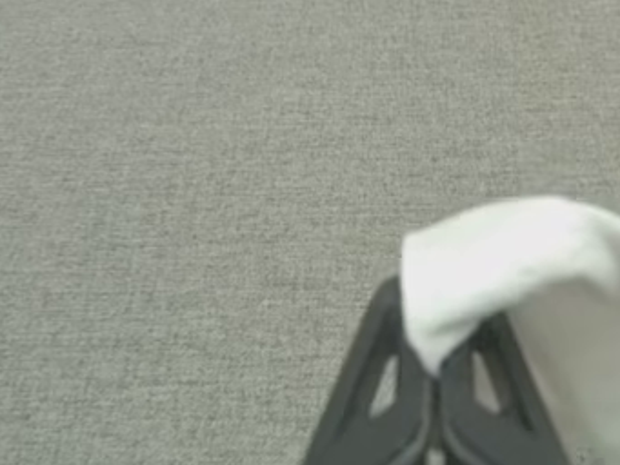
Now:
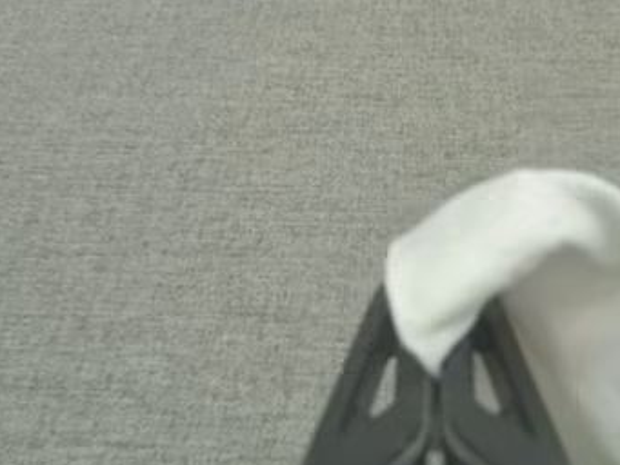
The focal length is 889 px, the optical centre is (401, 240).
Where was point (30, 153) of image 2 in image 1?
[90, 172]
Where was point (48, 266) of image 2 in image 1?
[116, 256]
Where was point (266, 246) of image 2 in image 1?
[292, 234]
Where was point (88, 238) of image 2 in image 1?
[146, 235]
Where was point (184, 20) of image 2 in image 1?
[207, 62]
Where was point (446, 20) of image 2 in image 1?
[425, 55]
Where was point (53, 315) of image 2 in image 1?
[125, 293]
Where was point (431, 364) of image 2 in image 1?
on the gripper
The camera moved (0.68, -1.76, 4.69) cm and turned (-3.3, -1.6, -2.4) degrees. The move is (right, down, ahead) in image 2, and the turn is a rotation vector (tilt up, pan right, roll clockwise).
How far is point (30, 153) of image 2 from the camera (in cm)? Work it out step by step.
Same point in image 1: (90, 172)
Lens distortion: small
With the camera's turn undone = (90, 172) rotated by (3.3, 1.6, 2.4) degrees = (120, 109)
Disparity in x = 120 - 30 = 90 px
Pixels from centre = 120 - 401 = -281 px
Depth = (focal length * move right - pixels from centre * move ahead) / disparity = (889 * 0.68 - (-281) * 4.69) / 90 = (604.52 - (-1317.89)) / 90 = 1922.41 / 90 = 21.4 cm
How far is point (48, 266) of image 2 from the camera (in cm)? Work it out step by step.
Same point in image 1: (116, 256)
Lens distortion: small
With the camera's turn undone = (116, 256) rotated by (3.3, 1.6, 2.4) degrees = (144, 194)
Disparity in x = 144 - 48 = 96 px
Pixels from centre = 144 - 401 = -257 px
Depth = (focal length * move right - pixels from centre * move ahead) / disparity = (889 * 0.68 - (-257) * 4.69) / 96 = (604.52 - (-1205.33)) / 96 = 1809.85 / 96 = 18.9 cm
